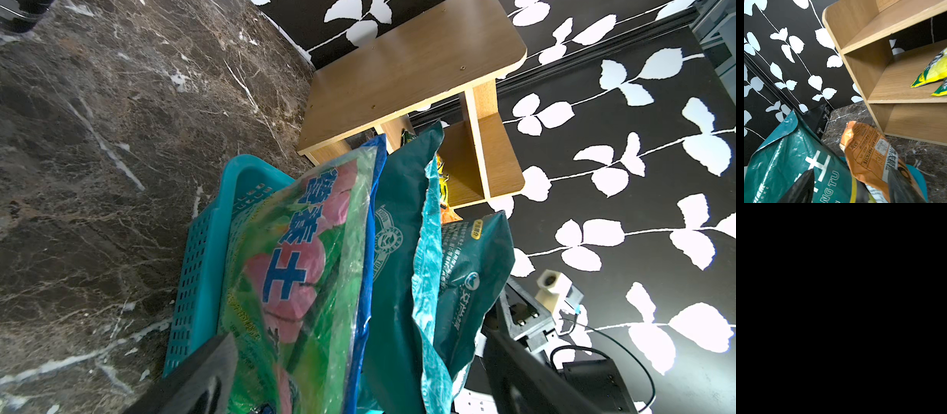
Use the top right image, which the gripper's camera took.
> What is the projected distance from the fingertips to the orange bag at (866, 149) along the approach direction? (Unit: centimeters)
7.1 centimetres
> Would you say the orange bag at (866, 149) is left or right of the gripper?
right
